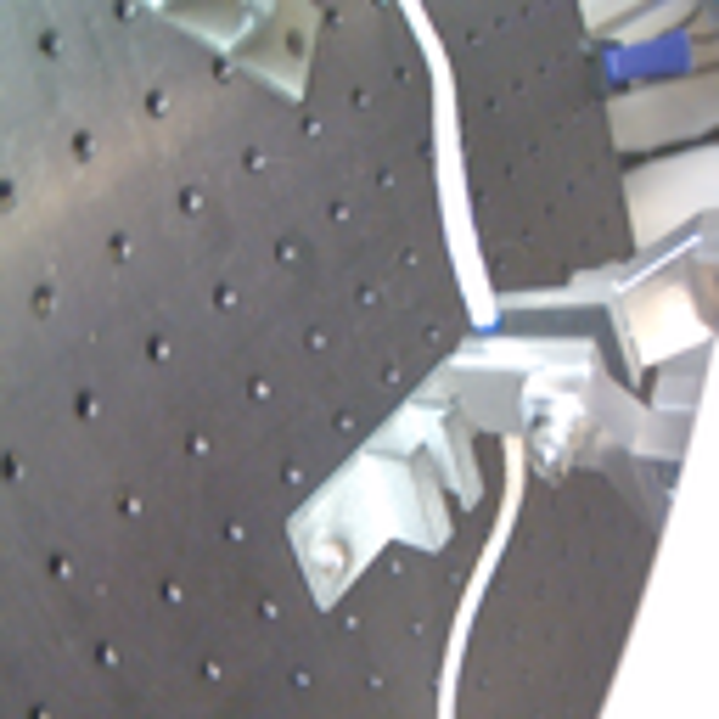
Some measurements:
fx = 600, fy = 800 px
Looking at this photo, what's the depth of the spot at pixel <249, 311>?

Roughly 180 millimetres

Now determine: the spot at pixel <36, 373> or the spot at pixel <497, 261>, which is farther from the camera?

The spot at pixel <497, 261>

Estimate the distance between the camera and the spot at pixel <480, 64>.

Roughly 243 millimetres

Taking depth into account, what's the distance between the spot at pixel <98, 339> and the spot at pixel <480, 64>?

Roughly 179 millimetres

